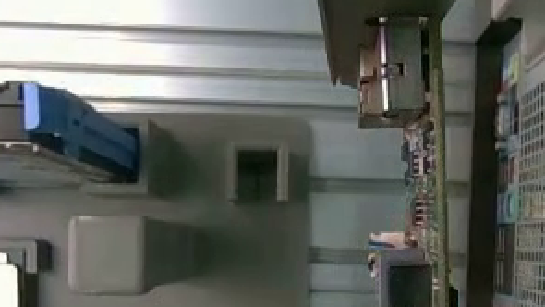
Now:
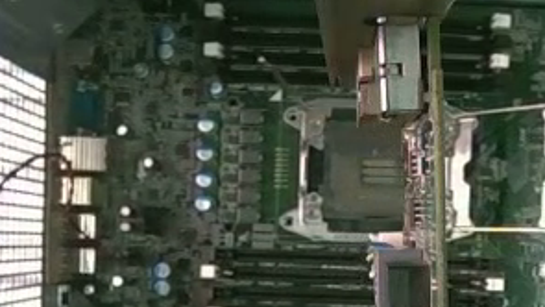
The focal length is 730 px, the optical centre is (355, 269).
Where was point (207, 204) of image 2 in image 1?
out of view
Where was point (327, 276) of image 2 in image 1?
out of view
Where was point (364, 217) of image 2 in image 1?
out of view
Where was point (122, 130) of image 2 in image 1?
out of view
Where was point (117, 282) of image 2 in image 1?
out of view
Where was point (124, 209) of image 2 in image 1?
out of view
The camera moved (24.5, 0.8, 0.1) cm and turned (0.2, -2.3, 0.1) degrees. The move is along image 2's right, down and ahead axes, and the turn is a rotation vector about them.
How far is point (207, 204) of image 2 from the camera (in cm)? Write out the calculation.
Same point in image 1: out of view, so can't triangulate
Estimated depth ≈ 37.9 cm
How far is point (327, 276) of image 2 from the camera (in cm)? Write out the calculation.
Same point in image 1: out of view, so can't triangulate
Estimated depth ≈ 38.8 cm
